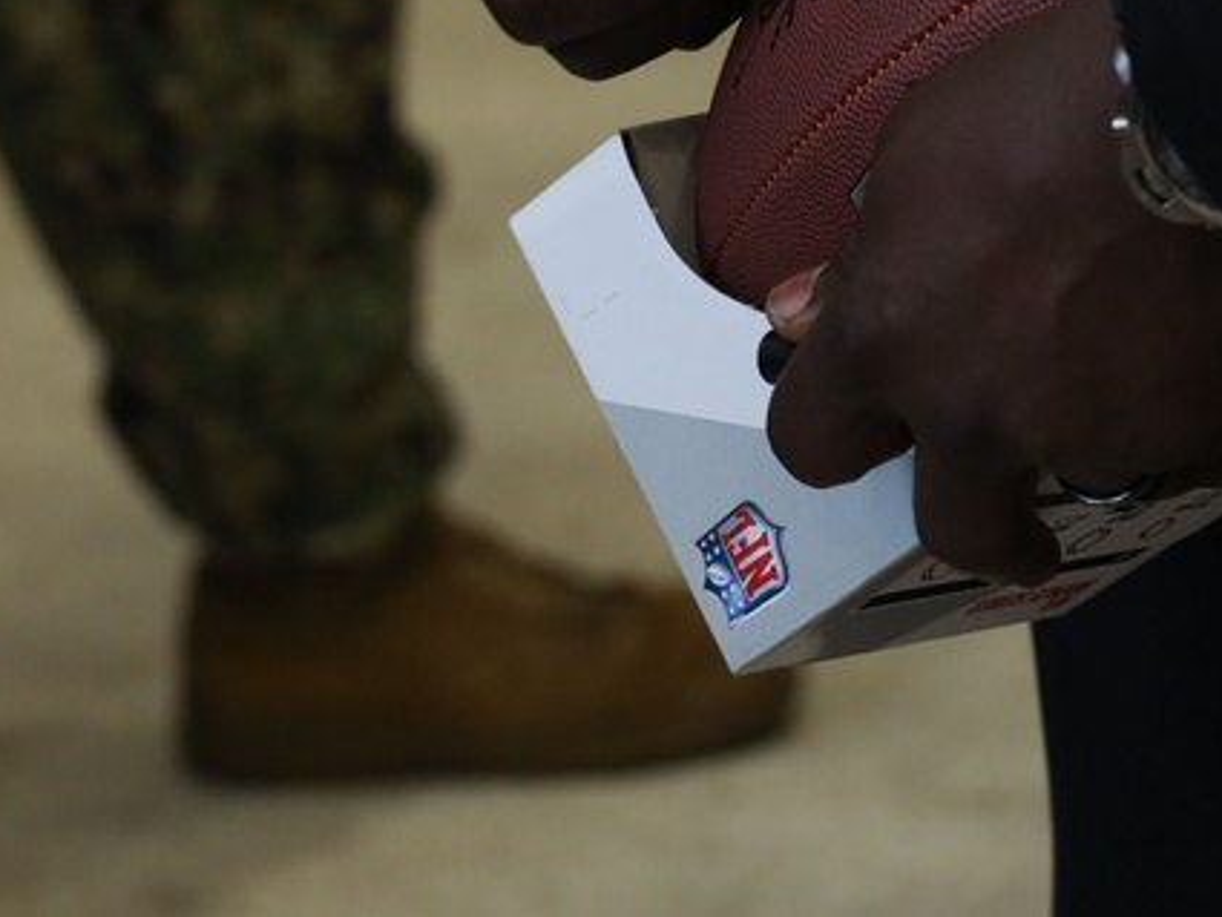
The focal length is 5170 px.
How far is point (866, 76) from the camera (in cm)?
118.1
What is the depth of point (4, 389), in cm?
266.6
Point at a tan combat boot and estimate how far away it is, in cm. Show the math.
Pixel: (449, 668)
Edges: (185, 662), (789, 679)
Span in the image = √((789 − 185)² + (679 − 662)²) = 604 px
True span ≈ 25.5 cm
Distance from the camera = focal length × true span ÷ span in the image = 5170 × 25.5 ÷ 604 = 218.3 cm
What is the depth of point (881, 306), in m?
1.083
